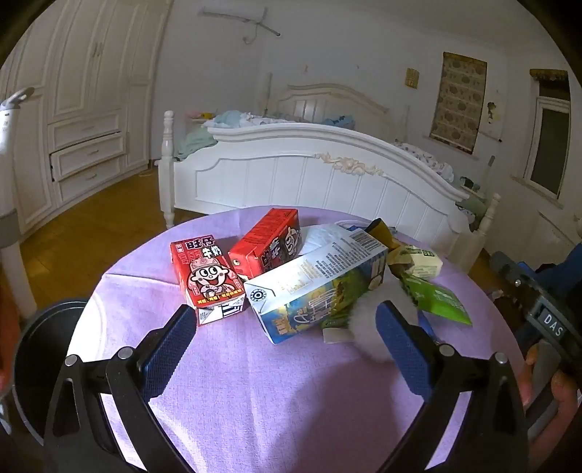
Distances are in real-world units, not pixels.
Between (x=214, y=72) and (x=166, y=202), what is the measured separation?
81.44 inches

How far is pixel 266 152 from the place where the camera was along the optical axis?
961 millimetres

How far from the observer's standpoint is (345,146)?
2.952ft

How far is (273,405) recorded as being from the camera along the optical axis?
0.440 feet

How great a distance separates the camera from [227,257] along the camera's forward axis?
256mm

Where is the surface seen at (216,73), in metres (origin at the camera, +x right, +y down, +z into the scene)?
(-0.846, -2.068, 2.070)

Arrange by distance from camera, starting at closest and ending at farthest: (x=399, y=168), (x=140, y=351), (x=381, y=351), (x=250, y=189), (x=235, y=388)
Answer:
(x=140, y=351), (x=235, y=388), (x=381, y=351), (x=399, y=168), (x=250, y=189)

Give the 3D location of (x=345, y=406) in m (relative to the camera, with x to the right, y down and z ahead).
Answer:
(0.046, 0.128, 0.137)

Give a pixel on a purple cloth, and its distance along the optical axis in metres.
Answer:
(255, 382), 0.148 metres

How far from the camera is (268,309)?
15.7cm

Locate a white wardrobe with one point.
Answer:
[84, 109]

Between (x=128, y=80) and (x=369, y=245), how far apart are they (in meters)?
2.494

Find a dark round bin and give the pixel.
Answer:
[44, 349]

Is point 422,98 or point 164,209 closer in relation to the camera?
point 164,209

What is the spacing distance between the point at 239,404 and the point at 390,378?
132 mm

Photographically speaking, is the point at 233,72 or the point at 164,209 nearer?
the point at 164,209

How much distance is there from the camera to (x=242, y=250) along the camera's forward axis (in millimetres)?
194

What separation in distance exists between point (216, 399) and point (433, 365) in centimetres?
14.4

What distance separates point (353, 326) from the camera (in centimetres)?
19.4

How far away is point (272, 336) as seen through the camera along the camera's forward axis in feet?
0.552

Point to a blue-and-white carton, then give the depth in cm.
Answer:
[317,287], 16.4 cm
